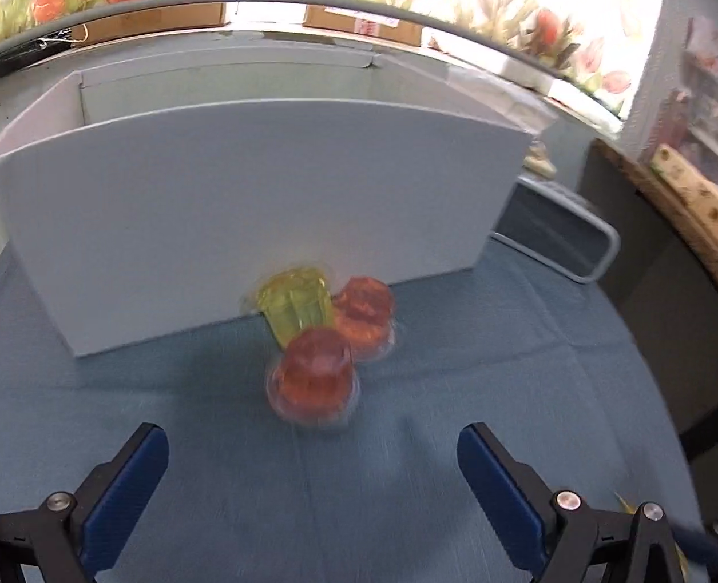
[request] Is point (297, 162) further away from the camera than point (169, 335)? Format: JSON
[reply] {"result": false}
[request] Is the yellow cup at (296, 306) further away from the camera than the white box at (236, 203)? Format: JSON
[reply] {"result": true}
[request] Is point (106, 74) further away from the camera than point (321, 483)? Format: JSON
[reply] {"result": true}
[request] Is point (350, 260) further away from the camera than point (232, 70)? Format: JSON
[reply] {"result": false}
